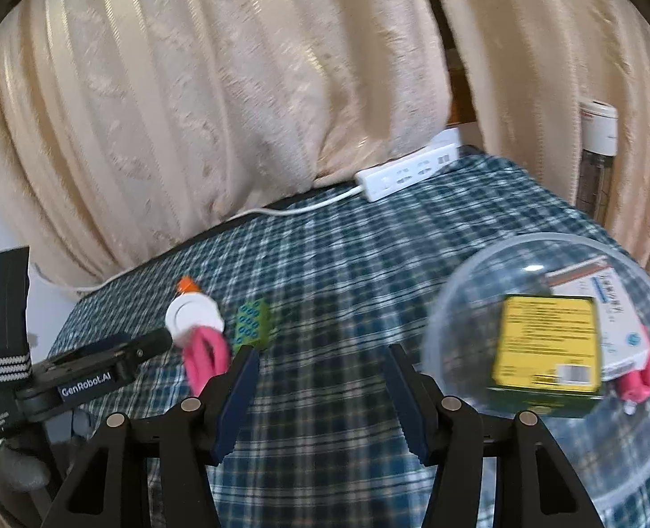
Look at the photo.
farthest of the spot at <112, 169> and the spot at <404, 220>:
spot at <112, 169>
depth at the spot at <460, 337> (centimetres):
19.3
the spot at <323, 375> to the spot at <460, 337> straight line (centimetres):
11.5
